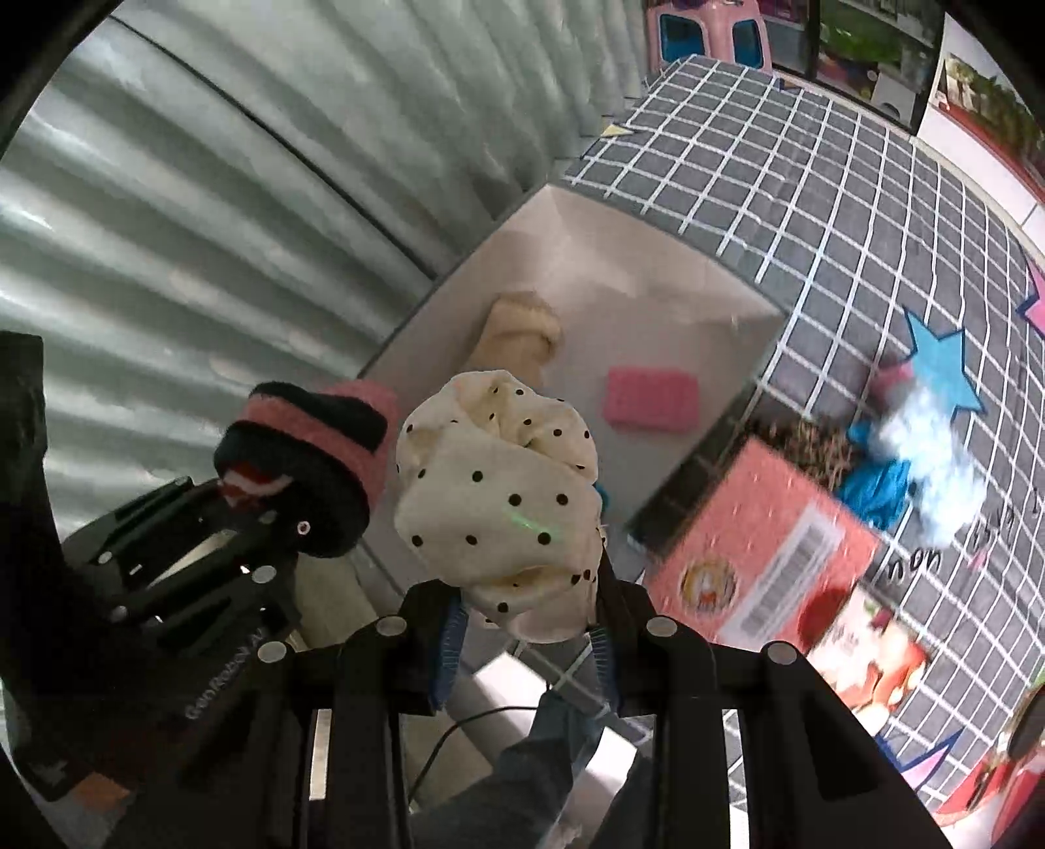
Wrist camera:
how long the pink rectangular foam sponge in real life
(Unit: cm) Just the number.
6.9

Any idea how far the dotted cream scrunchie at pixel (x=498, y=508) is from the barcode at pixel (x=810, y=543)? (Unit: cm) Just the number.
12.4

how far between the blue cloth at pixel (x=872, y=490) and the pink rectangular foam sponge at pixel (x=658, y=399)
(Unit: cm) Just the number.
17.2

